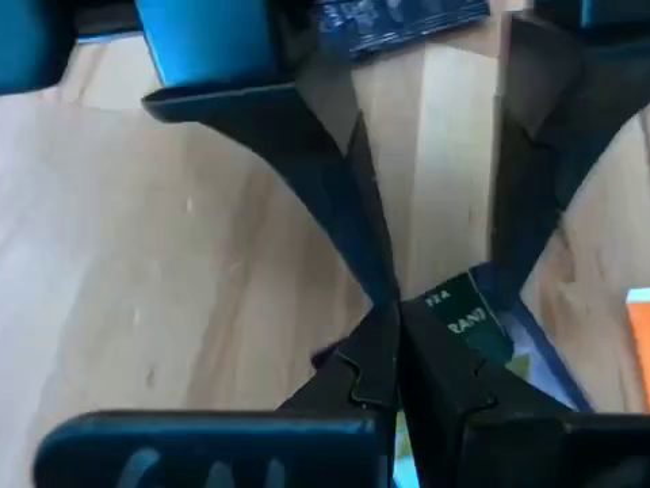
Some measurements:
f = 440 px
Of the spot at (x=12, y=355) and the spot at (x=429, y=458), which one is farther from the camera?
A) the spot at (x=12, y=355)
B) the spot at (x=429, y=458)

A

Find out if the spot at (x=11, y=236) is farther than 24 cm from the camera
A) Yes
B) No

B

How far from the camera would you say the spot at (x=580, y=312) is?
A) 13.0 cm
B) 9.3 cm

A

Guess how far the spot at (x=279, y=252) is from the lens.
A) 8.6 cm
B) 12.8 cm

B

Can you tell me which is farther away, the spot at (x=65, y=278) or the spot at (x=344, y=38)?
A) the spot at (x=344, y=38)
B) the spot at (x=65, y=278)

A

